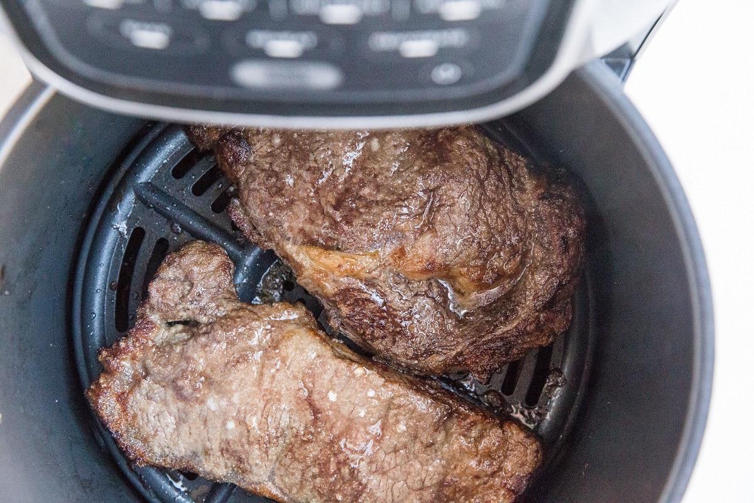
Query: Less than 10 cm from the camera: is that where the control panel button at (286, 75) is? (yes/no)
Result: no
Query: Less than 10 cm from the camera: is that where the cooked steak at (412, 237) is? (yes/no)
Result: no
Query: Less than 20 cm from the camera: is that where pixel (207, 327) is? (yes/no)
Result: no
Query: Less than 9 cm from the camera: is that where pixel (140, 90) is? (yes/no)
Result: no
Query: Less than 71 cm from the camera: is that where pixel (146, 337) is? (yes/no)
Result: yes
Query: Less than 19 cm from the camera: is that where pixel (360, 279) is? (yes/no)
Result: no
